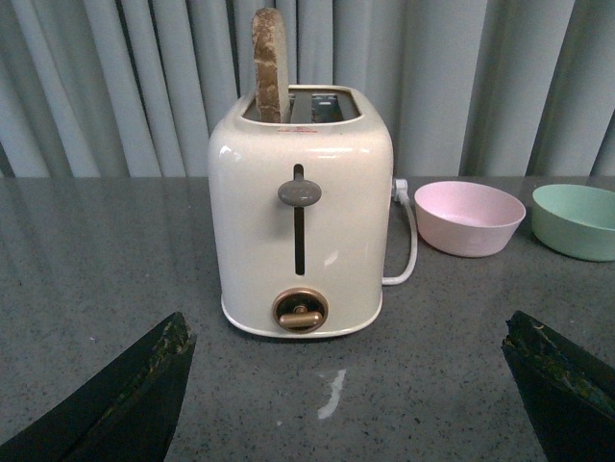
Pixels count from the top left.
If the end effector travels 400 millimetres straight along where it's pointed, does it stop short of the green bowl at pixel column 579, row 238? Yes or no? Answer: No
Robot self-check: advance 200 millimetres in gripper direction; still short of the pink bowl at pixel column 481, row 211? Yes or no? Answer: Yes
Going 72 millimetres along the direction the fingers point: short of the cream toaster at pixel column 300, row 188 still? Yes or no? Answer: Yes
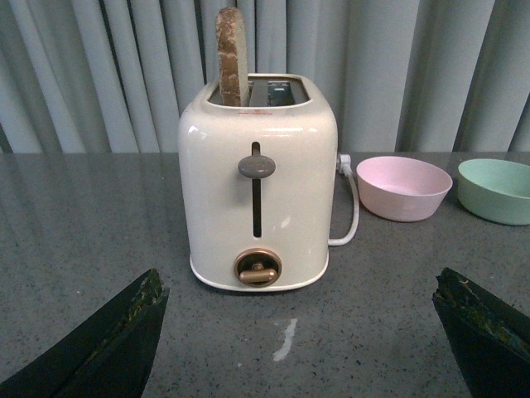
If the end effector travels 100 millimetres straight along where it's pointed, does it stop short of the pink bowl at pixel column 415, row 198? Yes or no? Answer: Yes
Robot self-check: advance 100 millimetres in gripper direction; still short of the green bowl at pixel column 484, row 199? Yes or no? Answer: Yes
